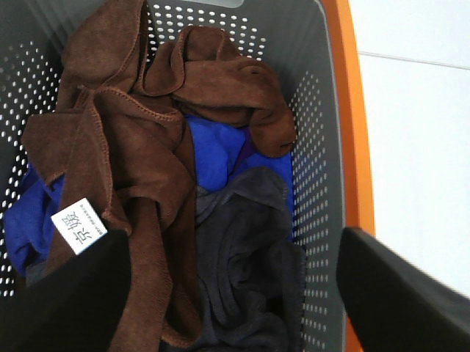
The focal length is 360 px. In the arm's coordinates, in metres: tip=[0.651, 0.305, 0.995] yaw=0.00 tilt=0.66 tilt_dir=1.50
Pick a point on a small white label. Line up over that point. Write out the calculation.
Small white label: at (79, 226)
Where the gripper would land: (214, 264)
Error right in the picture ≈ -0.095 m
Error up in the picture ≈ 0.023 m
Picture right, in the arm's axes = (cos(yaw), sin(yaw)) = (cos(0.00), sin(0.00)) = (1.000, 0.000)
Picture up, in the arm's axes = (-sin(yaw), cos(yaw)) = (0.000, 1.000)
Move = error right × picture right + error up × picture up = -0.095 × (1.000, 0.000) + 0.023 × (0.000, 1.000) = (-0.095, 0.023) m
New position = tip + move = (0.651, 0.305) + (-0.095, 0.023) = (0.556, 0.328) m
Distance to move = √((-0.095)² + 0.023²) = 0.098 m
Lined up before the move (within 0.02 m)? 0.098 ≥ 0.02, so no
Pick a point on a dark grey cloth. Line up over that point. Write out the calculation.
Dark grey cloth: at (246, 270)
Where the gripper would land: (214, 264)
Error right in the picture ≈ 0.026 m
Error up in the picture ≈ -0.005 m
Picture right, in the arm's axes = (cos(yaw), sin(yaw)) = (cos(0.00), sin(0.00)) = (1.000, 0.000)
Picture up, in the arm's axes = (-sin(yaw), cos(yaw)) = (0.000, 1.000)
Move = error right × picture right + error up × picture up = 0.026 × (1.000, 0.000) + (-0.005) × (0.000, 1.000) = (0.026, -0.005) m
New position = tip + move = (0.651, 0.305) + (0.026, -0.005) = (0.677, 0.300) m
Distance to move = √(0.026² + (-0.005)²) = 0.026 m
Lined up before the move (within 0.02 m)? 0.026 ≥ 0.02, so no
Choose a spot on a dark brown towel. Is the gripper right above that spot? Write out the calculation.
Dark brown towel: at (132, 132)
Where the gripper would land: (214, 264)
Error right in the picture ≈ -0.068 m
Error up in the picture ≈ 0.098 m
Picture right, in the arm's axes = (cos(yaw), sin(yaw)) = (cos(0.00), sin(0.00)) = (1.000, 0.000)
Picture up, in the arm's axes = (-sin(yaw), cos(yaw)) = (0.000, 1.000)
Move = error right × picture right + error up × picture up = -0.068 × (1.000, 0.000) + 0.098 × (0.000, 1.000) = (-0.068, 0.098) m
New position = tip + move = (0.651, 0.305) + (-0.068, 0.098) = (0.583, 0.403) m
Distance to move = √((-0.068)² + 0.098²) = 0.119 m
Lined up (within 0.02 m)? 0.119 ≥ 0.02, so no
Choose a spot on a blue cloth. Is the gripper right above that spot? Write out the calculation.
Blue cloth: at (212, 150)
Where the gripper would land: (214, 264)
Error right in the picture ≈ -0.004 m
Error up in the picture ≈ 0.102 m
Picture right, in the arm's axes = (cos(yaw), sin(yaw)) = (cos(0.00), sin(0.00)) = (1.000, 0.000)
Picture up, in the arm's axes = (-sin(yaw), cos(yaw)) = (0.000, 1.000)
Move = error right × picture right + error up × picture up = -0.004 × (1.000, 0.000) + 0.102 × (0.000, 1.000) = (-0.004, 0.102) m
New position = tip + move = (0.651, 0.305) + (-0.004, 0.102) = (0.647, 0.407) m
Distance to move = √((-0.004)² + 0.102²) = 0.102 m
Lined up (within 0.02 m)? 0.102 ≥ 0.02, so no
